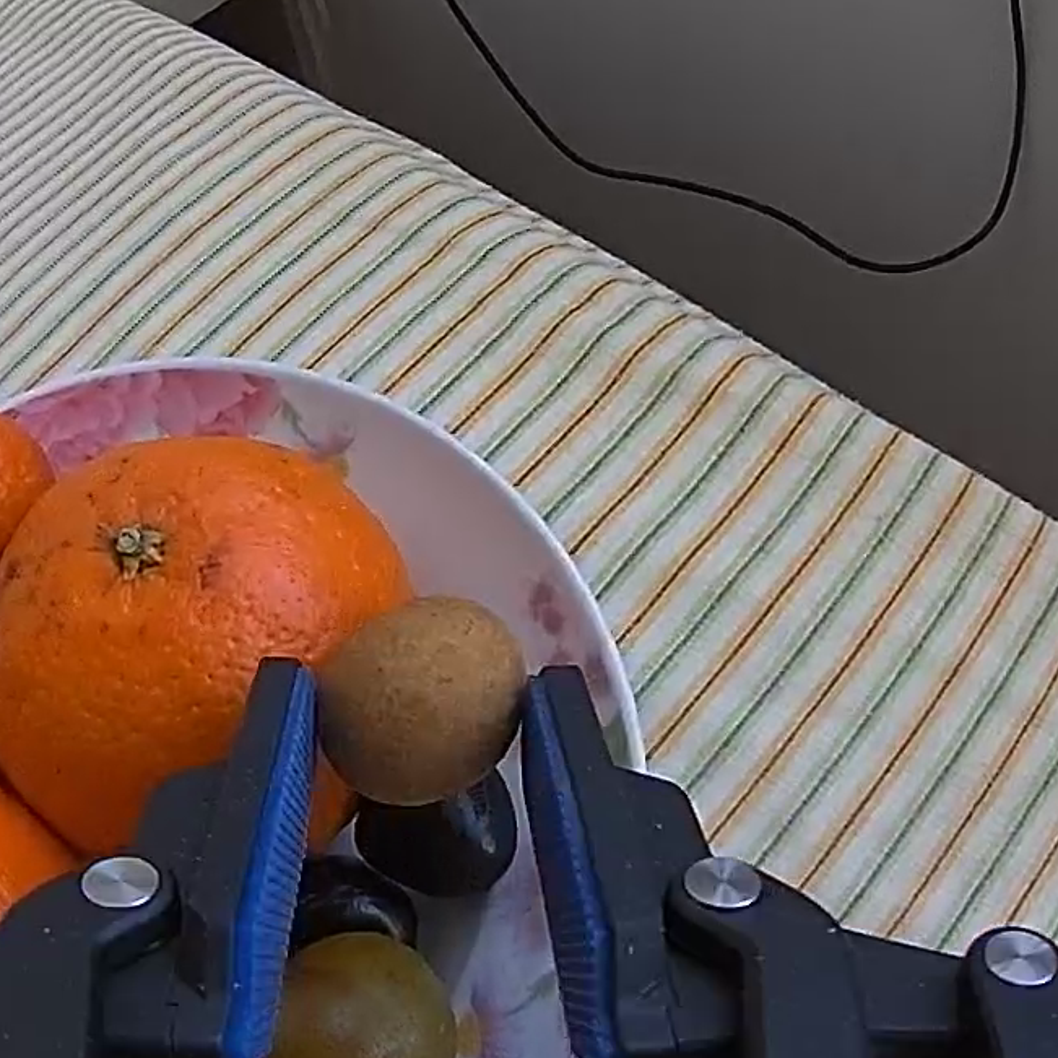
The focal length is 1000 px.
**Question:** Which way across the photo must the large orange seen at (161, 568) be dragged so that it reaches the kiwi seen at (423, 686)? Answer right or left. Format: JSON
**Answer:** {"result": "right"}

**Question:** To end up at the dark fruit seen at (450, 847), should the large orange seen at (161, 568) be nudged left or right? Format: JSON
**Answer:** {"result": "right"}

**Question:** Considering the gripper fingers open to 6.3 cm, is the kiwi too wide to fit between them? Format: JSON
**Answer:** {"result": false}

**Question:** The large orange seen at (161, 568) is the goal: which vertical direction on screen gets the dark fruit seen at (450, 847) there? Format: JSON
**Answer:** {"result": "up"}

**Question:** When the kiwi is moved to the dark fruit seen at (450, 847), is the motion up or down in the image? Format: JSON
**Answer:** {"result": "down"}

